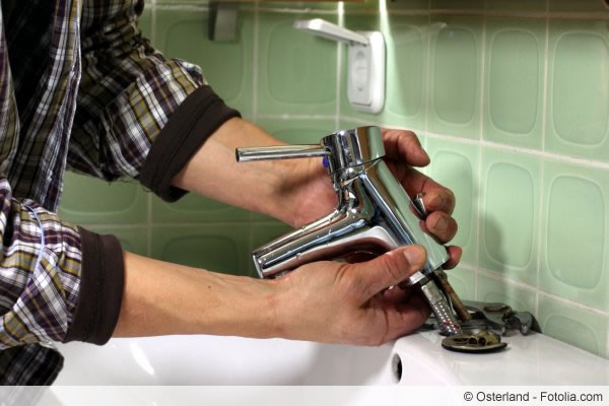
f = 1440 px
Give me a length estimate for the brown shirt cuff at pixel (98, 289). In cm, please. Somewhere around 12.0 centimeters.
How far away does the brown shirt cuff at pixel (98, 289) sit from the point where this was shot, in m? Its depth is about 1.591 meters.
